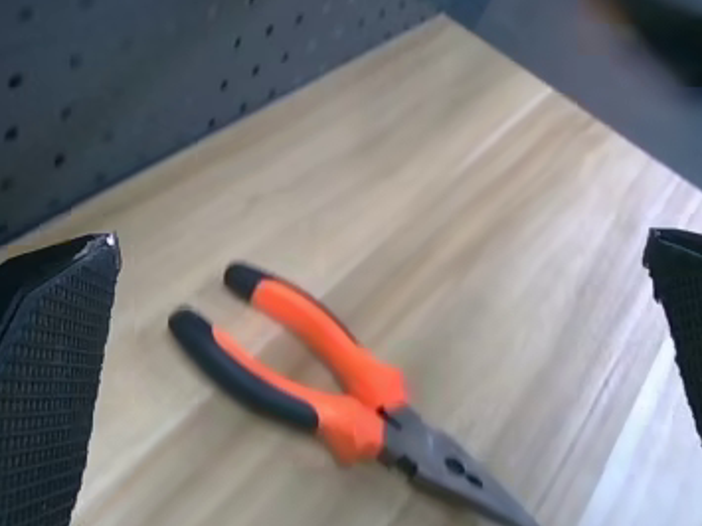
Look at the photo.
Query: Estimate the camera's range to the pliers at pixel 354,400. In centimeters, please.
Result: 30.6 cm.
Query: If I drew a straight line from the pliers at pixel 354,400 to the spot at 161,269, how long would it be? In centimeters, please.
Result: Estimated: 9.6 cm.
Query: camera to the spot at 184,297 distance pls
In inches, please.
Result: 12.7 in, roughly.
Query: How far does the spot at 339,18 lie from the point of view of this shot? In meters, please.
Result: 0.412 m from the camera.
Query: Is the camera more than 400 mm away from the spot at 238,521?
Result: no
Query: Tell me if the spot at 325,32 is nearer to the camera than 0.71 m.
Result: yes
